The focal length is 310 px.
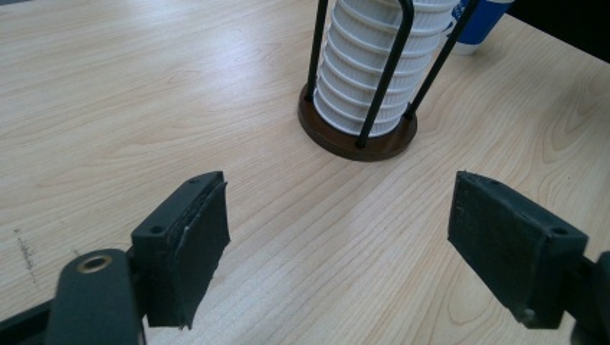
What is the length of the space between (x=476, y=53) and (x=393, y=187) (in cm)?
27.3

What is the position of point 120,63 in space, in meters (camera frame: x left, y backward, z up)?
(0.168, -0.281, 0.099)

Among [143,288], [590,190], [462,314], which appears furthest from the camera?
[590,190]

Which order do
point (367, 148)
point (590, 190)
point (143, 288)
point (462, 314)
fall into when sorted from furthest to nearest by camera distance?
1. point (590, 190)
2. point (367, 148)
3. point (462, 314)
4. point (143, 288)

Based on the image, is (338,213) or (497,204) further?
(338,213)

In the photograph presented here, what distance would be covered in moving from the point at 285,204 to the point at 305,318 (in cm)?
7.5

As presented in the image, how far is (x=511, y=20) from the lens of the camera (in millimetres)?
482

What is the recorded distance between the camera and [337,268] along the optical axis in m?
0.20

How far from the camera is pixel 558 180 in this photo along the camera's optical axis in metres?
0.28

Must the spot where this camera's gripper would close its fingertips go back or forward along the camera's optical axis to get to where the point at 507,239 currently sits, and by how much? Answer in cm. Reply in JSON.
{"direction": "back", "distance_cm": 3.9}

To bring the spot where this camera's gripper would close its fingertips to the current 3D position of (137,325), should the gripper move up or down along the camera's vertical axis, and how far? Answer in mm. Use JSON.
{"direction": "down", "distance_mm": 16}

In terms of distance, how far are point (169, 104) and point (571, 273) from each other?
27.0cm

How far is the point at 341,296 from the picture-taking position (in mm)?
187

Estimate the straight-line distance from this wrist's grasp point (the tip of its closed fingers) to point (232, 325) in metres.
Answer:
0.11

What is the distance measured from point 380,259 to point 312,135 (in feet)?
0.36

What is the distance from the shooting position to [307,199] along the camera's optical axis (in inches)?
8.83

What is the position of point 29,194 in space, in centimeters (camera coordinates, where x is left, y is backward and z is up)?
(17.3, -19.4, -1.4)

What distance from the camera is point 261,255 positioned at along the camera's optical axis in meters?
0.20

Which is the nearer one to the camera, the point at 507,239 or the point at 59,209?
the point at 507,239

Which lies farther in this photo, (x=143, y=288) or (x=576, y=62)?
(x=576, y=62)

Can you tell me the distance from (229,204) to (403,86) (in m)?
0.15

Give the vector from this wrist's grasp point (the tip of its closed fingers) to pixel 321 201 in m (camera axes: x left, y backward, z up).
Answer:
(-0.002, -0.112, -0.014)

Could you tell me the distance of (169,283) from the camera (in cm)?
6.6

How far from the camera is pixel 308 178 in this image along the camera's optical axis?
23.6cm

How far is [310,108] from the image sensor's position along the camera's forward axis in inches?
10.51

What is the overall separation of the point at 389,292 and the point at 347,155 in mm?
107

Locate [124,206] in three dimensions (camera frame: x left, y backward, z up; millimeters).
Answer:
(117, -200, -22)
